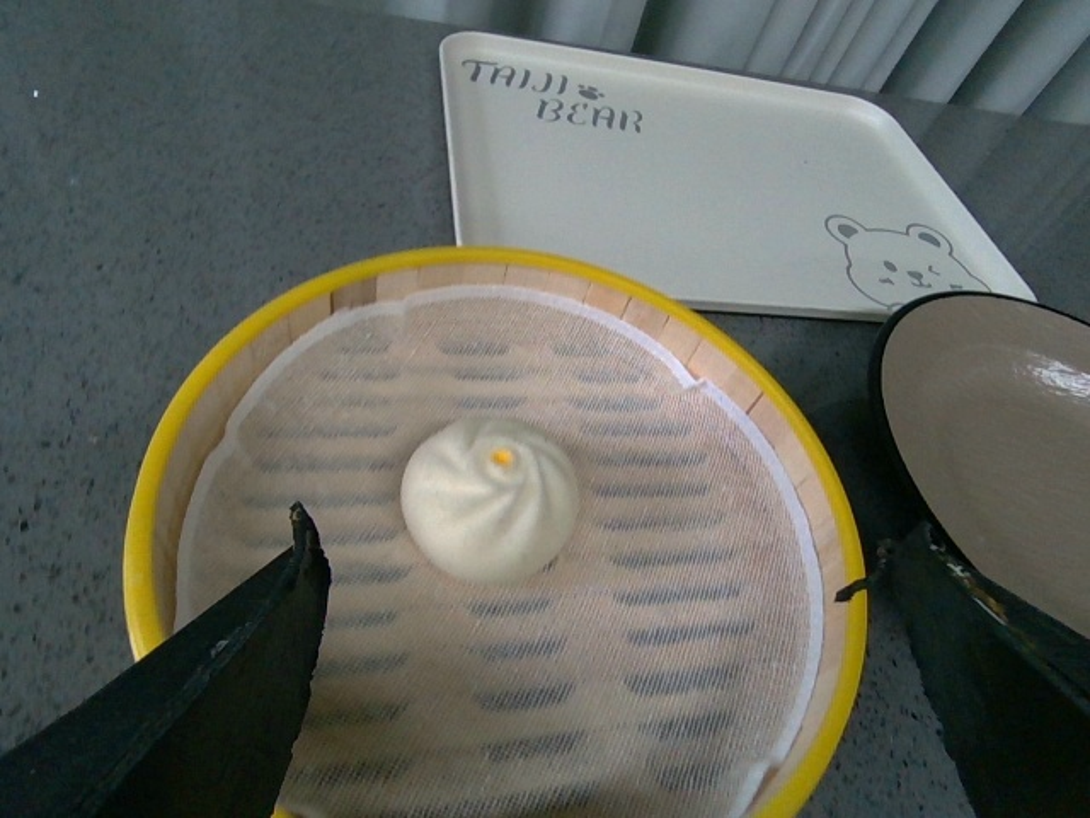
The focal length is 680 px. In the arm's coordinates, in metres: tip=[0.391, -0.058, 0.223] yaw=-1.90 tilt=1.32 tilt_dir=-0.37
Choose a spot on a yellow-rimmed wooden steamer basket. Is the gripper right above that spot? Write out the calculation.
Yellow-rimmed wooden steamer basket: pixel (644, 655)
Going straight down, the gripper lands at: (499, 796)
Offset right in the picture ≈ 0.043 m
Offset up in the picture ≈ 0.043 m
Picture right, in the arm's axes = (cos(yaw), sin(yaw)) = (cos(-1.90), sin(-1.90)) = (-0.323, -0.946)
Picture up, in the arm's axes = (-sin(yaw), cos(yaw)) = (0.946, -0.323)
Move = offset right × picture right + offset up × picture up = 0.043 × (-0.323, -0.946) + 0.043 × (0.946, -0.323) = (0.027, -0.055) m
Target = tip + move = (0.391, -0.058) + (0.027, -0.055) = (0.418, -0.113) m
Distance to move = √(0.027² + (-0.055)²) = 0.061 m
Lined up (within 0.02 m)? 0.061 ≥ 0.02, so no
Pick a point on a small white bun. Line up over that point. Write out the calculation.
Small white bun: pixel (489, 489)
Going straight down, the gripper lands at: (499, 796)
Offset right in the picture ≈ -0.013 m
Offset up in the picture ≈ 0.072 m
Picture right, in the arm's axes = (cos(yaw), sin(yaw)) = (cos(-1.90), sin(-1.90)) = (-0.323, -0.946)
Picture up, in the arm's axes = (-sin(yaw), cos(yaw)) = (0.946, -0.323)
Move = offset right × picture right + offset up × picture up = -0.013 × (-0.323, -0.946) + 0.072 × (0.946, -0.323) = (0.072, -0.011) m
Target = tip + move = (0.391, -0.058) + (0.072, -0.011) = (0.463, -0.069) m
Distance to move = √(0.072² + (-0.011)²) = 0.073 m
Lined up to begin with (within 0.02 m)? 0.073 ≥ 0.02, so no
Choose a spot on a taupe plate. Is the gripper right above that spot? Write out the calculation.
Taupe plate: pixel (978, 375)
Going straight down, the gripper lands at: (499, 796)
Offset right in the picture ≈ 0.236 m
Offset up in the picture ≈ 0.207 m
Picture right, in the arm's axes = (cos(yaw), sin(yaw)) = (cos(-1.90), sin(-1.90)) = (-0.323, -0.946)
Picture up, in the arm's axes = (-sin(yaw), cos(yaw)) = (0.946, -0.323)
Move = offset right × picture right + offset up × picture up = 0.236 × (-0.323, -0.946) + 0.207 × (0.946, -0.323) = (0.120, -0.290) m
Target = tip + move = (0.391, -0.058) + (0.120, -0.290) = (0.511, -0.348) m
Distance to move = √(0.120² + (-0.290)²) = 0.314 m
Lined up (within 0.02 m)? 0.314 ≥ 0.02, so no
